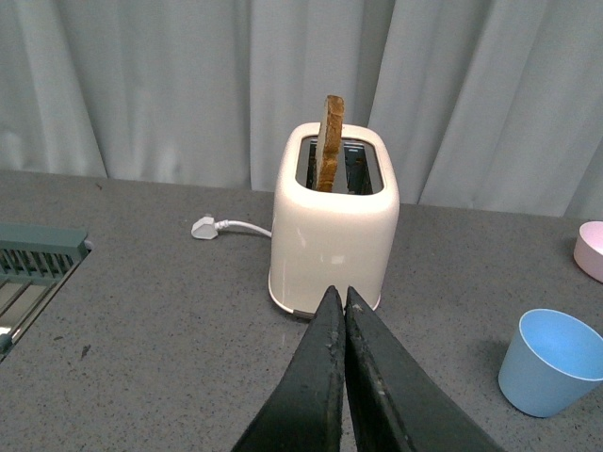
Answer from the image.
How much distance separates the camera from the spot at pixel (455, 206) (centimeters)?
69cm from the camera.
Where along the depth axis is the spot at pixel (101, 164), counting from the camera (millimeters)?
Close to 690mm.
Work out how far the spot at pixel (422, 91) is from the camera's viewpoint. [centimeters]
57cm or so.
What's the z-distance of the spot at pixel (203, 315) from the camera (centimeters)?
The spot at pixel (203, 315) sits about 44cm away.
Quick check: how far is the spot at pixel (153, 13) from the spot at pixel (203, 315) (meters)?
Looks like 0.44m.
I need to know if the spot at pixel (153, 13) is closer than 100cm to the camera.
Yes.
